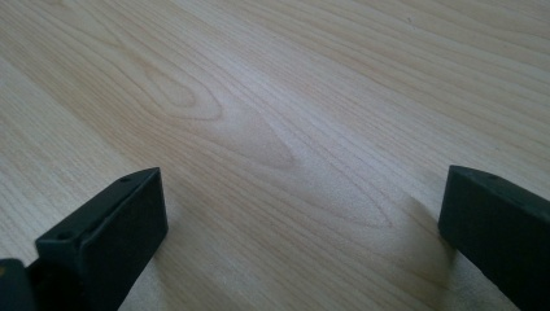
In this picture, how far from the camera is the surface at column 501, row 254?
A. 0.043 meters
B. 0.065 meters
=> B
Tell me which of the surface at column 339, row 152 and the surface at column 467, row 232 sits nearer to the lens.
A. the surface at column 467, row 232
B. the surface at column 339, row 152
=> A
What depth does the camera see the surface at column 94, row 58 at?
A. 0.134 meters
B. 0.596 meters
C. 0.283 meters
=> A
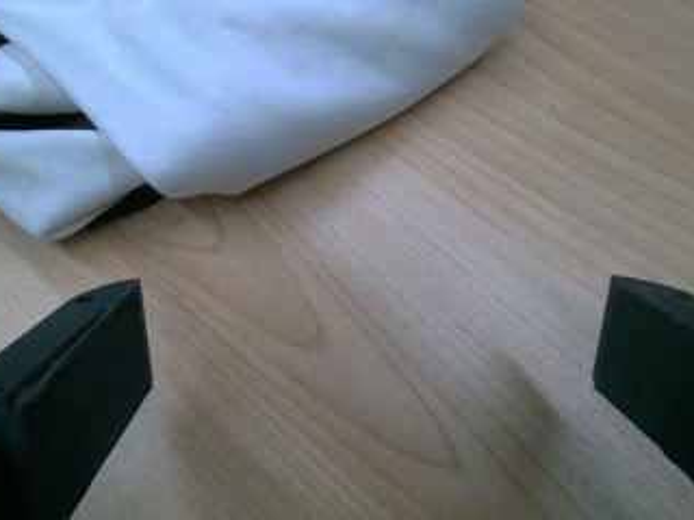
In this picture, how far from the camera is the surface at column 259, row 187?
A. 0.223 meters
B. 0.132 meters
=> B
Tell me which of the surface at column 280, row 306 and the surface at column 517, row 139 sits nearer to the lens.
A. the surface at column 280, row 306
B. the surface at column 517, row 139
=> A
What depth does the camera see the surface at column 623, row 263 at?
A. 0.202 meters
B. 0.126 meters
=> B
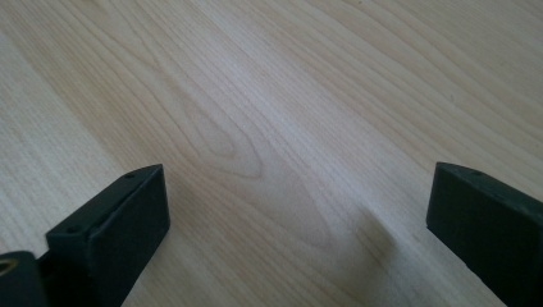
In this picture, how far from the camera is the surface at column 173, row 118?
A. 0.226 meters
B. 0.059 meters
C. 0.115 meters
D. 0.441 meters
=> C
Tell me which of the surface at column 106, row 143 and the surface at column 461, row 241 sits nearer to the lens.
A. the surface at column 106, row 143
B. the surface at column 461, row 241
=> B
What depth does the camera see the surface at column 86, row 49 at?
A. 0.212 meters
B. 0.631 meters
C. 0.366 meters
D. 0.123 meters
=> D
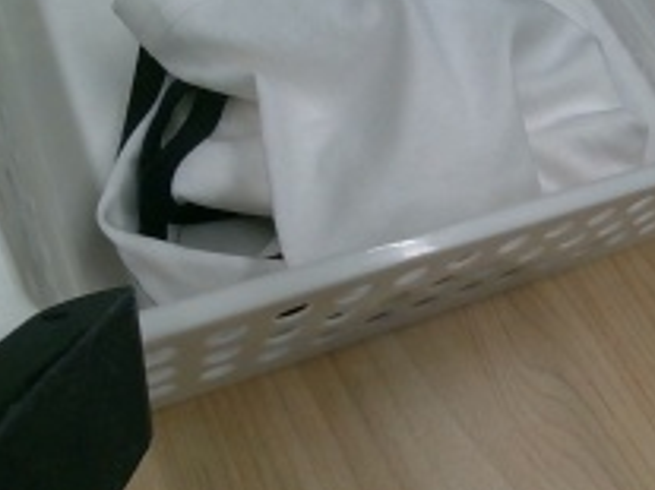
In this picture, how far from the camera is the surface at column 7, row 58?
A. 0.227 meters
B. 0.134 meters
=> A
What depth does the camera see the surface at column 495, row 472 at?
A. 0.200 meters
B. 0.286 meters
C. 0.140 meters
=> A
